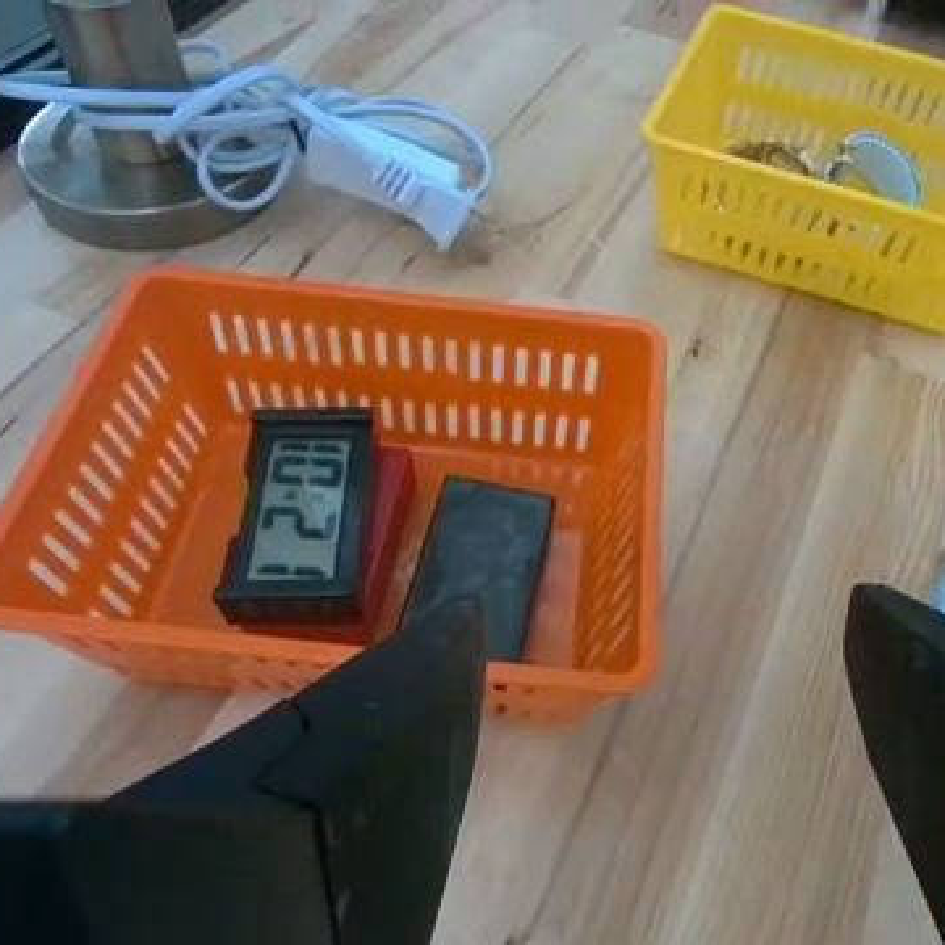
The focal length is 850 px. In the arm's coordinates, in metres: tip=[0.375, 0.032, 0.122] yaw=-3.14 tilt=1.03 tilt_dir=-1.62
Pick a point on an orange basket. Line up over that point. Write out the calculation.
Orange basket: pixel (95, 536)
Spot straight below the gripper: (595, 888)
Offset right in the image: about -0.134 m
Offset up in the image: about 0.073 m
Image right, in the arm's axes = (cos(yaw), sin(yaw)) = (cos(-3.14), sin(-3.14)) = (-1.000, -0.002)
Image up, in the arm's axes = (-sin(yaw), cos(yaw)) = (0.002, -1.000)
Move = offset right * image right + offset up * image up = -0.134 * (-1.000, -0.002) + 0.073 * (0.002, -1.000) = (0.134, -0.073) m
Target = tip + move = (0.375, 0.032) + (0.134, -0.073) = (0.509, -0.041) m
Distance to move = sqrt(0.134^2 + (-0.073)^2) = 0.153 m
Lined up before moving (within 0.02 m)? 0.153 >= 0.02, so no
